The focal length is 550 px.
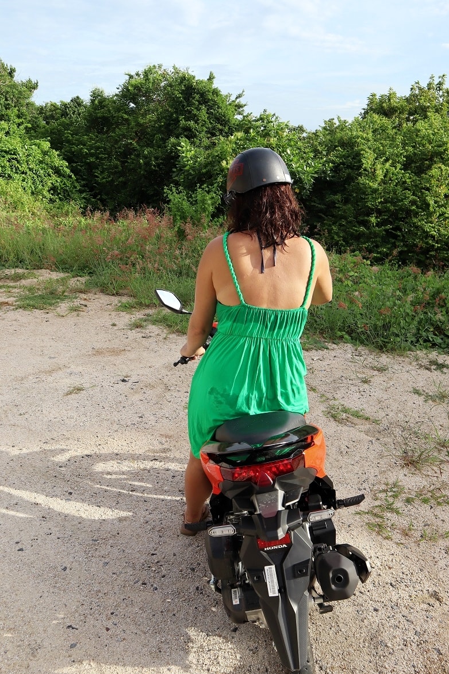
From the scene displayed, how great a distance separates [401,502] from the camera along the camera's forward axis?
3.45 meters

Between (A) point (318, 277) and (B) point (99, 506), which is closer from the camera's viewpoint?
(A) point (318, 277)

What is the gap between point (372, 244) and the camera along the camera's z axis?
12122 mm

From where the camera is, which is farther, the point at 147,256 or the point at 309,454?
the point at 147,256

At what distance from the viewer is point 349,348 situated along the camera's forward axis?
5970mm

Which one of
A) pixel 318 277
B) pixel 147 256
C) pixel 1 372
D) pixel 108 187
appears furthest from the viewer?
pixel 108 187

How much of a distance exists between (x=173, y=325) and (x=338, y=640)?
4402 mm

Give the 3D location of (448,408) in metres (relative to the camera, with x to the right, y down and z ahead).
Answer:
(1.91, 0.61, 4.67)

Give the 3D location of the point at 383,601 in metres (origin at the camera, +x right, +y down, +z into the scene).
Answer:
(0.77, 1.28, 2.67)

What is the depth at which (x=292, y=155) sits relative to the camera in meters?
12.5

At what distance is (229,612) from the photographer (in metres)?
2.10

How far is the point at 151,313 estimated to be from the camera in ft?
22.7

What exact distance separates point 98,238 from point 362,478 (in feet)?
21.3

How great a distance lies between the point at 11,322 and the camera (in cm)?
657

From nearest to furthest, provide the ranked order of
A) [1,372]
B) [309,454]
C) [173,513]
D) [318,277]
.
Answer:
[309,454] → [318,277] → [173,513] → [1,372]

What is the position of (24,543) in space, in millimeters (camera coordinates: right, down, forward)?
(-1078, 1112, 2983)

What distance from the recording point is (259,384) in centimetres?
236

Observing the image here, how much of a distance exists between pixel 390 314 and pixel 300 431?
4.50 metres

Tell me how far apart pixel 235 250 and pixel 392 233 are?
10864 mm

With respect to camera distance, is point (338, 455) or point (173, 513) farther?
point (338, 455)

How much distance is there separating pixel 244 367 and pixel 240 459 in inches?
17.0

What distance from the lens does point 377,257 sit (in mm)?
11807

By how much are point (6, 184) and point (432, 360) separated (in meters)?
14.6
